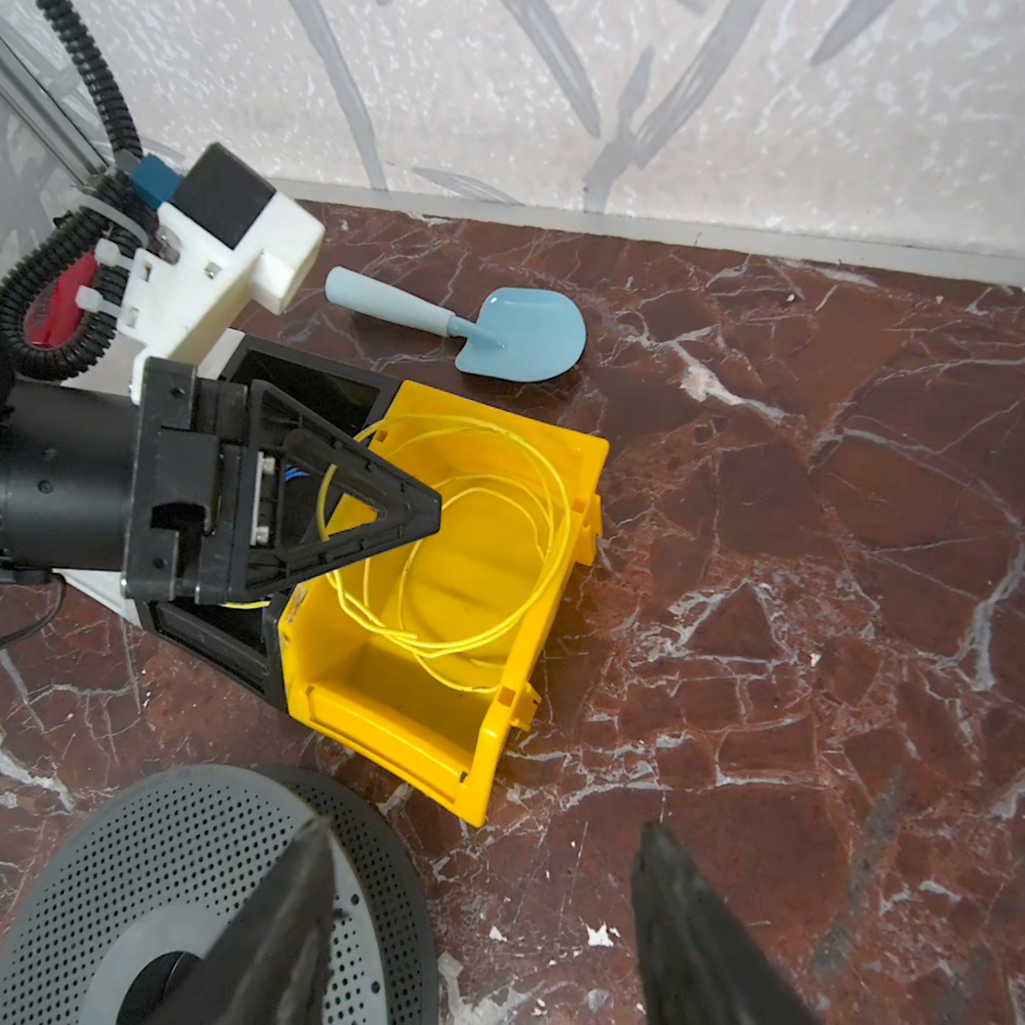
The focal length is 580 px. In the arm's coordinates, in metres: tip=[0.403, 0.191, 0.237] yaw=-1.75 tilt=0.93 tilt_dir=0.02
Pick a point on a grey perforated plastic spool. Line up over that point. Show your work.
Grey perforated plastic spool: at (157, 873)
Where the gripper would land: (582, 816)
Gap right in the picture ≈ -0.191 m
Gap up in the picture ≈ -0.021 m
Picture right, in the arm's axes = (cos(yaw), sin(yaw)) = (cos(-1.75), sin(-1.75)) = (-0.178, -0.984)
Picture up, in the arm's axes = (-sin(yaw), cos(yaw)) = (0.984, -0.178)
Move = gap right × picture right + gap up × picture up = -0.191 × (-0.178, -0.984) + (-0.021) × (0.984, -0.178) = (0.013, 0.192) m
Target = tip + move = (0.403, 0.191) + (0.013, 0.192) = (0.416, 0.383) m
Length of the move = √(0.013² + 0.192²) = 0.192 m
Lined up to begin with (within 0.02 m)? 0.192 ≥ 0.02, so no
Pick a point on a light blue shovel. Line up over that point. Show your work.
Light blue shovel: at (527, 339)
Where the gripper would land: (582, 816)
Gap right in the picture ≈ -0.014 m
Gap up in the picture ≈ 0.277 m
Picture right, in the arm's axes = (cos(yaw), sin(yaw)) = (cos(-1.75), sin(-1.75)) = (-0.178, -0.984)
Picture up, in the arm's axes = (-sin(yaw), cos(yaw)) = (0.984, -0.178)
Move = gap right × picture right + gap up × picture up = -0.014 × (-0.178, -0.984) + 0.277 × (0.984, -0.178) = (0.275, -0.036) m
Target = tip + move = (0.403, 0.191) + (0.275, -0.036) = (0.678, 0.155) m
Length of the move = √(0.275² + (-0.036)²) = 0.277 m
Lined up to begin with (within 0.02 m)? 0.277 ≥ 0.02, so no
